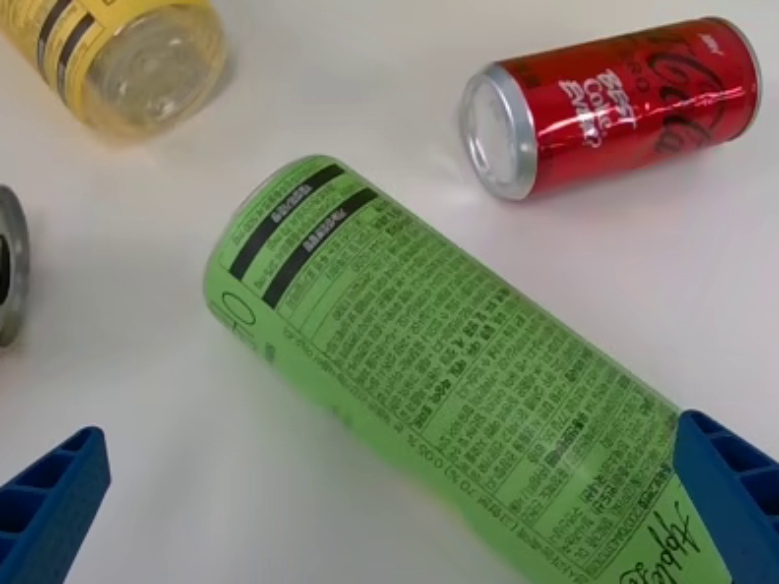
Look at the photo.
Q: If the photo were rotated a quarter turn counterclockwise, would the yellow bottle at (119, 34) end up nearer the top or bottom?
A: bottom
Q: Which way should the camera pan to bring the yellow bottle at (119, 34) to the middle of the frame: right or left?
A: left
